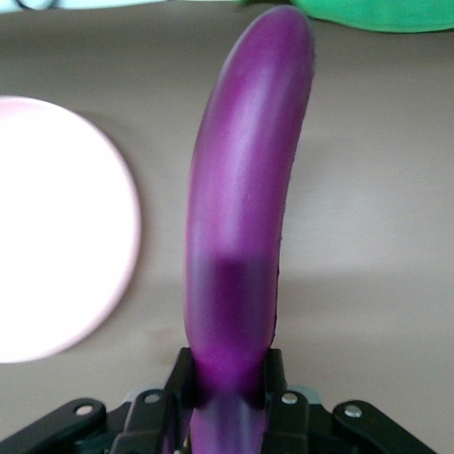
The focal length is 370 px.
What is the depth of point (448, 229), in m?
0.278
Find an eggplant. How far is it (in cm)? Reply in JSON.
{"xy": [248, 134], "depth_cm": 10.9}
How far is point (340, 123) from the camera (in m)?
0.288
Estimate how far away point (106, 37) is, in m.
0.303
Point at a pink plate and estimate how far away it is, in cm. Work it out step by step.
Pixel: (44, 212)
Opposite edges: (43, 102), (43, 357)
Size in the image = 357 − 102 = 255 px
Actual size ≈ 19.1 cm
Depth = focal length × actual size / size in the image = 370 × 19.1 / 255 = 27.7 cm
